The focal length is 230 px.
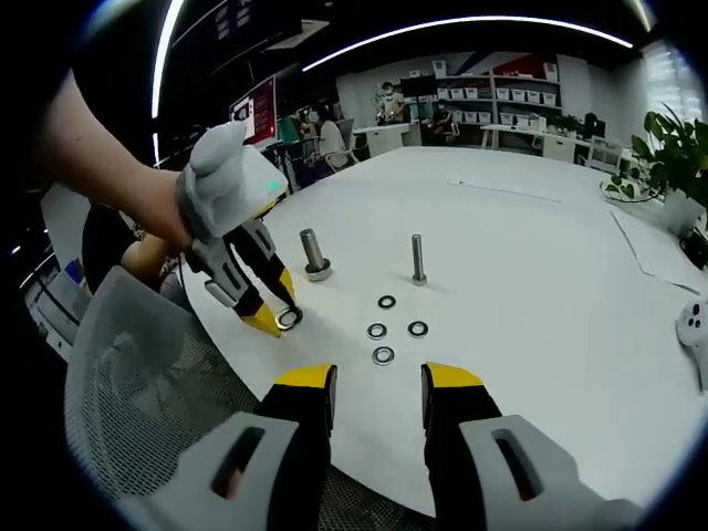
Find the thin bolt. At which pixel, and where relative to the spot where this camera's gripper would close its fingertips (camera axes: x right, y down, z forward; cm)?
[418,260], offset (4.3, -5.8, 12.4)

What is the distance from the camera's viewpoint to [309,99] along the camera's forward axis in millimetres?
4524

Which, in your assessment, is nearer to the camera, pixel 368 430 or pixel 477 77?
pixel 368 430

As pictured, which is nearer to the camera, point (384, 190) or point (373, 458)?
point (373, 458)

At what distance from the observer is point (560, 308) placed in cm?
18.8

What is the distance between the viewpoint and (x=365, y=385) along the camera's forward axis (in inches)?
6.97

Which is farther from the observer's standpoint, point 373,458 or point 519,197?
point 519,197

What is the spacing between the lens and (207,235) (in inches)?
5.89

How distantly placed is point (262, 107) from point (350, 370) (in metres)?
0.835

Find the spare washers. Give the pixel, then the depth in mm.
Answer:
[383, 355], 199 mm

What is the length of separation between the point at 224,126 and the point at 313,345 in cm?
20.7

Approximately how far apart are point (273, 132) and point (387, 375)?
0.749 metres

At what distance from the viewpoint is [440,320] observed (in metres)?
0.219

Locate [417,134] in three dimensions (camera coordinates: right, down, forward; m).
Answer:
(0.859, -2.268, 3.606)

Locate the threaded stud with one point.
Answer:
[313, 254]

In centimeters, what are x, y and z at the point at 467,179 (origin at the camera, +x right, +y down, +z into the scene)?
(25.9, -21.9, 54.8)

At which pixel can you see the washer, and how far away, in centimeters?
(289,319), 25.7 centimeters

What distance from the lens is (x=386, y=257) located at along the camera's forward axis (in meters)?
0.325

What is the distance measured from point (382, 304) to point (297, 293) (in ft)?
0.382

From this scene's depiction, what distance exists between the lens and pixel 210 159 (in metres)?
0.106

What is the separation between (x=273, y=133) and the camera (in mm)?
621
